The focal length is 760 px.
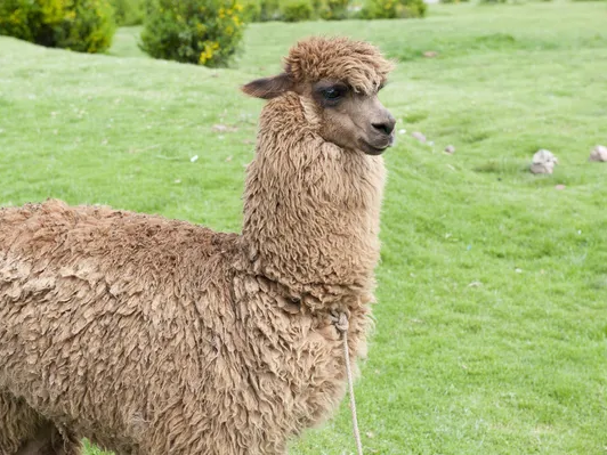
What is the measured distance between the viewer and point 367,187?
2.93 m

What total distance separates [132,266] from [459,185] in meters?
6.98

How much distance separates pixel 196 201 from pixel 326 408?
5.10 metres

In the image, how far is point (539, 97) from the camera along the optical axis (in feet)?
46.3

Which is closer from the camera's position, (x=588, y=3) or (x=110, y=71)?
(x=110, y=71)

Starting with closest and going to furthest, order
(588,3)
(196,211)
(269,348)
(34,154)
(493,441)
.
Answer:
(269,348)
(493,441)
(196,211)
(34,154)
(588,3)

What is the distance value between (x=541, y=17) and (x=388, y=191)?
62.5ft

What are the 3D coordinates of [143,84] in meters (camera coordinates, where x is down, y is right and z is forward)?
(-2.36, -2.65, 12.54)

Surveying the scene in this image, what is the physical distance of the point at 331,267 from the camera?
292 centimetres

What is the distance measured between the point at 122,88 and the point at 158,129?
2799 mm

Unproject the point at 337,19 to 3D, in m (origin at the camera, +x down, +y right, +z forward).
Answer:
(-8.01, 1.30, 29.28)

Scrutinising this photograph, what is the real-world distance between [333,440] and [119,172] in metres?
4.79

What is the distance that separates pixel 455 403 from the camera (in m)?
5.31

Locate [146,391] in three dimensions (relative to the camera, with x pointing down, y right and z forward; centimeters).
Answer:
(62, -59, 287)

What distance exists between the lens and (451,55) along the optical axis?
19146 millimetres

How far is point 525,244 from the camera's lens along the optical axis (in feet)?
26.3

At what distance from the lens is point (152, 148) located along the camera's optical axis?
929 cm

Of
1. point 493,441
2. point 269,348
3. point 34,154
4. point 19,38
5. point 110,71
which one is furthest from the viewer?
point 19,38

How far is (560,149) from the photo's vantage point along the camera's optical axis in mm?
10865

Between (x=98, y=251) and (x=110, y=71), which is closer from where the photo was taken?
(x=98, y=251)

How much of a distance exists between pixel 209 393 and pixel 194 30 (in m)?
14.8

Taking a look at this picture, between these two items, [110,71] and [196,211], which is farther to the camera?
[110,71]

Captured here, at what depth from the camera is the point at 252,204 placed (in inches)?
119
